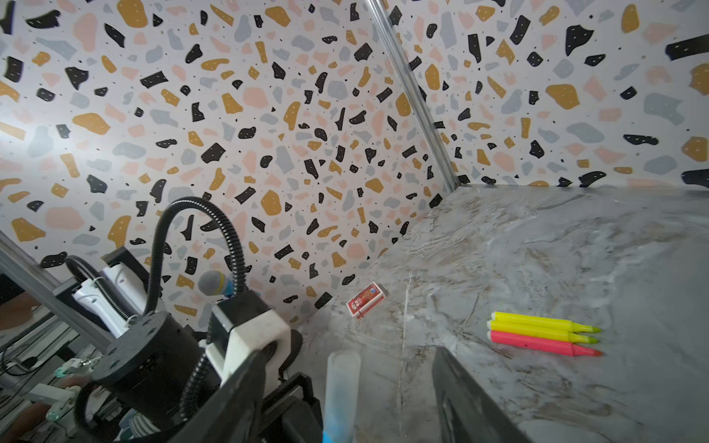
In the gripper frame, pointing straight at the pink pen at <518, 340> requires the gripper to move down.
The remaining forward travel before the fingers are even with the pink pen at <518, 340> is 17 cm.
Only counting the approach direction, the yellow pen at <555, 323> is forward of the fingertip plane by 18 cm.
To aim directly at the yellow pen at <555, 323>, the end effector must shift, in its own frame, down.
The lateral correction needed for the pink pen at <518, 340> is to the right.
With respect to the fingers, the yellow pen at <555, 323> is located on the right.
